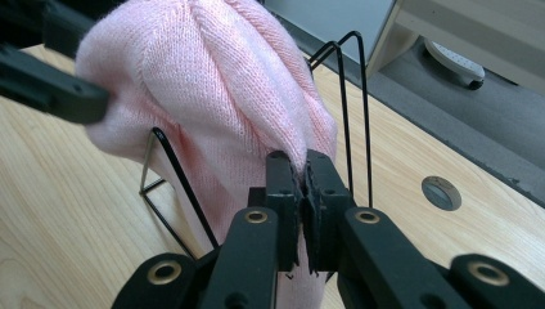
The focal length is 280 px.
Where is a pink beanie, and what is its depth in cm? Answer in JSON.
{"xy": [196, 61], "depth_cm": 9.6}
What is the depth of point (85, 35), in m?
0.13
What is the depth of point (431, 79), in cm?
156.8
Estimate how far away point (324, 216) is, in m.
0.08
